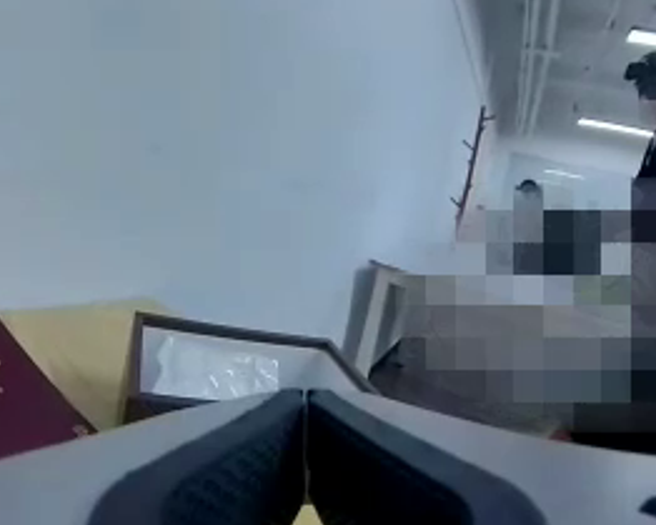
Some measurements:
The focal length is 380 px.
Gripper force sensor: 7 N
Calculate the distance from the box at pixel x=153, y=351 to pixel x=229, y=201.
Roughly 16.0 inches.
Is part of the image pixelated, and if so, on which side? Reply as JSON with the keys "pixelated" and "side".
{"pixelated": true, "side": "right"}
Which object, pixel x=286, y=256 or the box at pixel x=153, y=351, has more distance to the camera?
Pixel x=286, y=256.
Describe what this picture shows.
A gripper's dark jaws point toward a dark-rimmed, box-like object holding clear crinkled plastic, with a pale wall behind it and a partly pixelated room with a coat-rack-like stand on the right.
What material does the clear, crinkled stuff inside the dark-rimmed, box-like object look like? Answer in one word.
Plastic
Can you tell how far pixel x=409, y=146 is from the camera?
Roughly 56.9 inches.
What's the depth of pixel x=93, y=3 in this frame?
Roughly 12.9 inches.
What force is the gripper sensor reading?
The gripper force sensor reads 7 N.
